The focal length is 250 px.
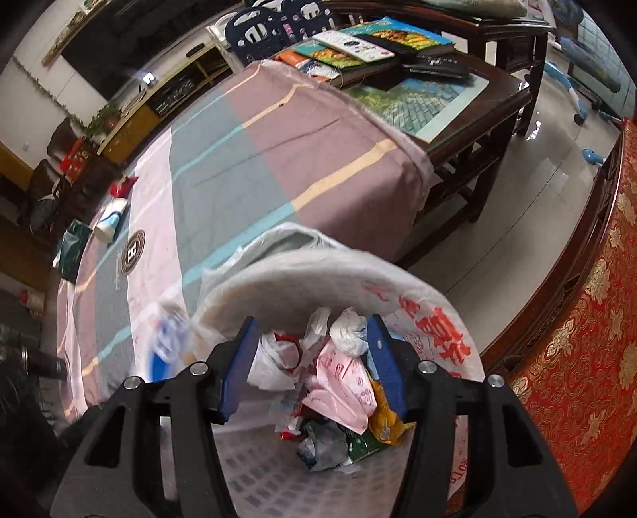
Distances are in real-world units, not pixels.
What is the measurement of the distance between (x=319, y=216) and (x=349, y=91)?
0.223 m

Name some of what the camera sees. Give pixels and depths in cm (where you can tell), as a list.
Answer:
- red wrapper [122,185]: 40.9 cm
- red patterned sofa [589,339]
- green packet [72,249]
- white bottle [112,219]: 36.6 cm

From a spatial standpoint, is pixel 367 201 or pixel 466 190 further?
pixel 466 190

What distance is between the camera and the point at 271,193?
26.0 cm

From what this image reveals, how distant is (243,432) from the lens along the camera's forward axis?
0.756ft

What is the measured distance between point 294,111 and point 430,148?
196 mm

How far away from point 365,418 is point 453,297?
1.563 ft

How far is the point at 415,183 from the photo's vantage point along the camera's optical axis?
0.750ft

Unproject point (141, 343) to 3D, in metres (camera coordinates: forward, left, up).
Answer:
(0.251, 0.232, -0.113)

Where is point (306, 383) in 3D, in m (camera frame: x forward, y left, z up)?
(0.251, 0.010, -0.141)

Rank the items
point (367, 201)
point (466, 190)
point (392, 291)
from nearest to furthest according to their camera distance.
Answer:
point (392, 291) < point (367, 201) < point (466, 190)

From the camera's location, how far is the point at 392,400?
7.4 centimetres

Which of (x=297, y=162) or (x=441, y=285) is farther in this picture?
(x=441, y=285)

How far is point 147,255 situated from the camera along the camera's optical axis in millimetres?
309

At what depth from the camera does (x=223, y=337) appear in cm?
24.0

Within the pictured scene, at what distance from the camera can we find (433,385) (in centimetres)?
6.3

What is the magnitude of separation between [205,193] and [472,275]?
64.9 cm

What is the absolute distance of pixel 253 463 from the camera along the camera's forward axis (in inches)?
8.01
